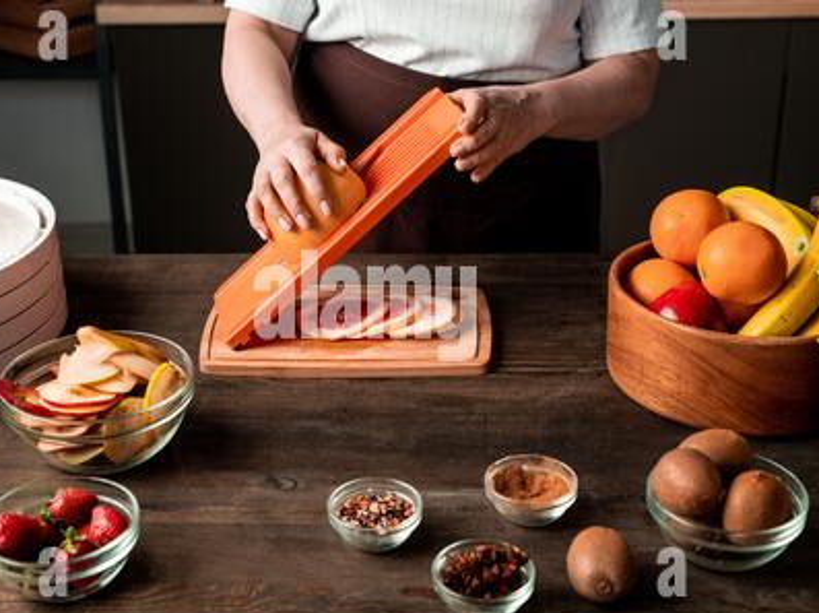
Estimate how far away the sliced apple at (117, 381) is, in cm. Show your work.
Edges: (90, 386), (138, 382)
True size ≈ 4.8 cm
Size in the image = sqrt((138 - 90)^2 + (386 - 382)^2) = 48 px
Focal length ≈ 1280 px
Depth = focal length * true size / size in the image = 1280 * 4.8 / 48 = 128.0 cm
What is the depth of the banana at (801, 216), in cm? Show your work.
Edges: (784, 201), (813, 229)
True size ≈ 4.4 cm
Size in the image = sqrt((813 - 784)^2 + (229 - 201)^2) = 40 px
Depth = focal length * true size / size in the image = 1280 * 4.4 / 40 = 140.8 cm
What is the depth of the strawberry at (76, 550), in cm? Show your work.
Edges: (65, 575), (96, 546)
True size ≈ 3.6 cm
Size in the image = sqrt((96 - 65)^2 + (575 - 546)^2) = 42 px
Depth = focal length * true size / size in the image = 1280 * 3.6 / 42 = 109.7 cm
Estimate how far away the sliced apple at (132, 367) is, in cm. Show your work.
Edges: (113, 356), (153, 373)
True size ≈ 4.5 cm
Size in the image = sqrt((153 - 113)^2 + (373 - 356)^2) = 43 px
Depth = focal length * true size / size in the image = 1280 * 4.5 / 43 = 134.0 cm
